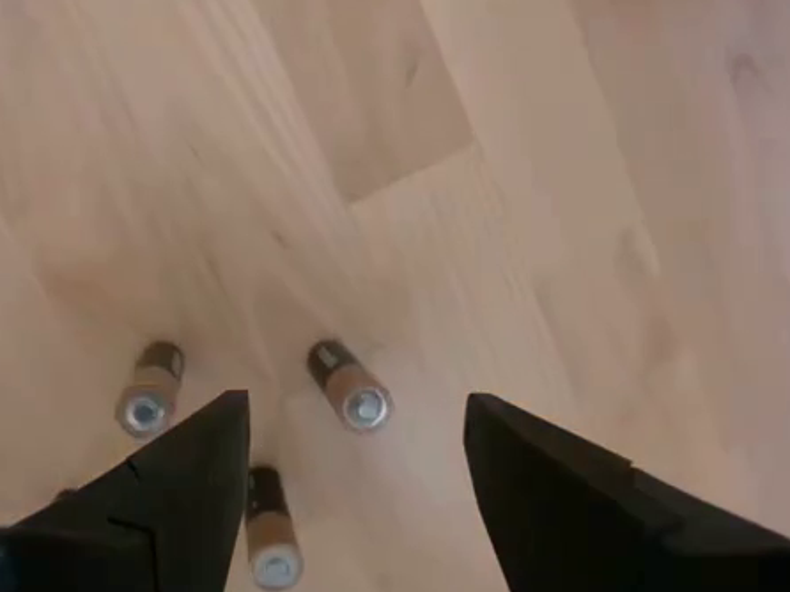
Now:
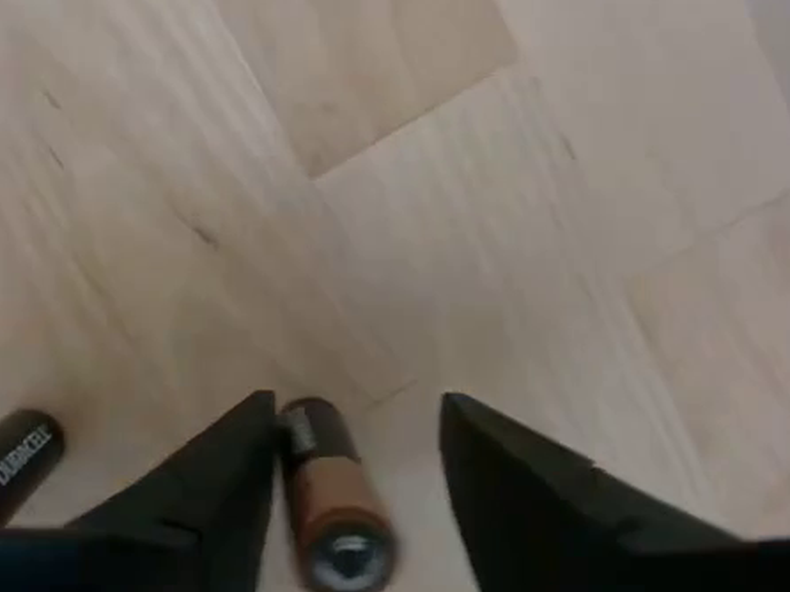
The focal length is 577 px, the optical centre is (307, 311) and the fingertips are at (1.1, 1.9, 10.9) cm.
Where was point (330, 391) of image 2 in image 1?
[348, 336]
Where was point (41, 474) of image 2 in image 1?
[177, 378]
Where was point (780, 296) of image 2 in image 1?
[623, 292]
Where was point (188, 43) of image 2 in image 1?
[280, 123]
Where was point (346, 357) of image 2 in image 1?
[359, 315]
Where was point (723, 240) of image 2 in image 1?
[590, 253]
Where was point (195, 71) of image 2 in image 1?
[283, 140]
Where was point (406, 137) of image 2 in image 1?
[406, 183]
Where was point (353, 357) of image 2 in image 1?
[364, 316]
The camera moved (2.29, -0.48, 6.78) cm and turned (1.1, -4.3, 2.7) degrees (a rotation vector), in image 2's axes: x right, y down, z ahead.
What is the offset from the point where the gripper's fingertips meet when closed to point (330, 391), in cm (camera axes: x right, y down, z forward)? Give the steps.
Same point in image 1: (348, 336)
Lens distortion: small
Without the rotation = (348, 336) rotated by (-1.1, 4.3, -2.7) degrees = (393, 344)
Disparity in x = 393 - 330 = 63 px
Pixels from centre = 393 - 307 = 86 px
Depth = (focal length * move right - pixels from centre * move ahead) / disparity = (577 * 2.29 - 86 * 6.78) / 63 = (1321.33 - 583.08) / 63 = 738.25 / 63 = 11.7 cm
Right of the camera = (x - centre x) * depth / focal length = (330 - 307) * 11.7 / 577 = 0.5 cm
Down from the camera = (y - centre y) * depth / focal length = (391 - 311) * 11.7 / 577 = 1.6 cm
Offset = (right, down, depth) - fingertips = (0.5, 1.6, 11.7) - (1.1, 1.9, 10.9) = (-0.6, -0.3, 0.8) cm
Would closing now pinch that exact spot? maybe
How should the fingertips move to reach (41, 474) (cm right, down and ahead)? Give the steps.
Same point in image 1: (177, 378)
Lens distortion: small
Without the rotation = (177, 378) rotated by (-1.1, 4.3, -2.7) degrees = (225, 393)
Disparity in x = 225 - 41 = 184 px
Pixels from centre = 225 - 307 = -82 px
Depth = (focal length * move right - pixels from centre * move ahead) / disparity = (577 * 2.29 - (-82) * 6.78) / 184 = (1321.33 - (-555.96)) / 184 = 1877.29 / 184 = 10.2 cm
Right of the camera = (x - centre x) * depth / focal length = (41 - 307) * 10.2 / 577 = -4.7 cm
Down from the camera = (y - centre y) * depth / focal length = (474 - 311) * 10.2 / 577 = 2.9 cm
Offset = (right, down, depth) - fingertips = (-4.7, 2.9, 10.2) - (1.1, 1.9, 10.9) = (-5.8, 1.0, -0.7) cm
Would closing now pinch that exact spot? no
